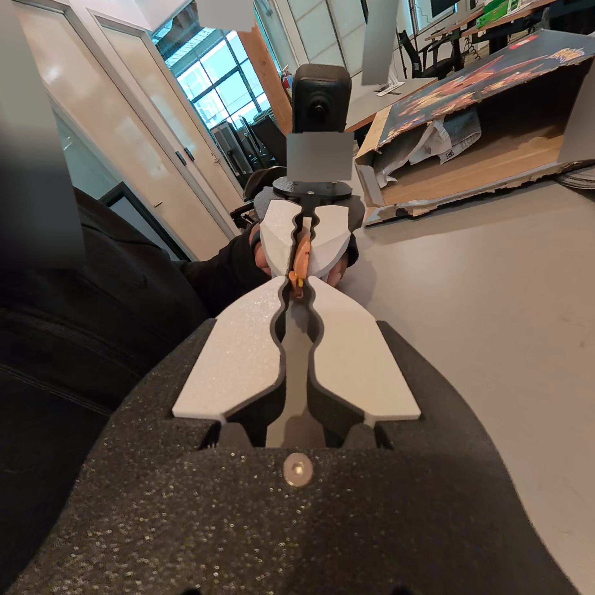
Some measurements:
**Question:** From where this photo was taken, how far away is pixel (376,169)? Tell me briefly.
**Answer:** Pixel (376,169) sits 43.0cm from the camera.

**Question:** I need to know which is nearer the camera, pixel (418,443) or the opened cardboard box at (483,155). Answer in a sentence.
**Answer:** When pixel (418,443) and the opened cardboard box at (483,155) are compared by distance to the camera, the closer is pixel (418,443).

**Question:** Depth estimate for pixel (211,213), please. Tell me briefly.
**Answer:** From the lens, pixel (211,213) is about 316.4cm away.

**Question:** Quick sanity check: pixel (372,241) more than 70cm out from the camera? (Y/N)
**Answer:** N

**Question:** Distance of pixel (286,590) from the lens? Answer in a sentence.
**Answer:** Seen from the camera, pixel (286,590) lies at a depth of 3.7cm.

